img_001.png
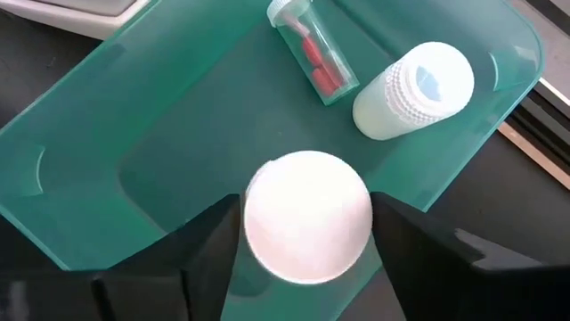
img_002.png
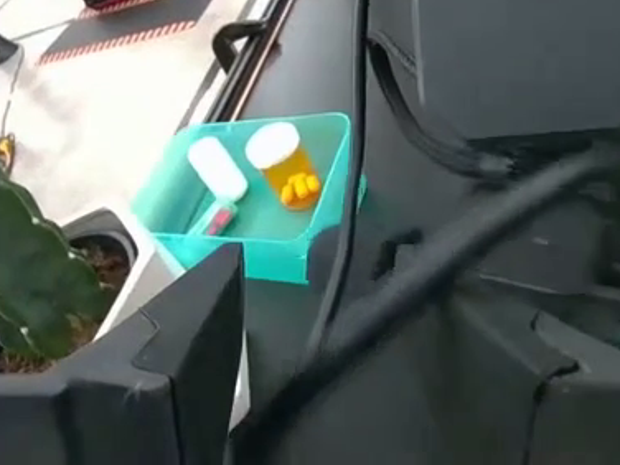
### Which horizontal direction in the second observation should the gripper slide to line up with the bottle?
left

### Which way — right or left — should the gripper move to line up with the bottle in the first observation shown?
right

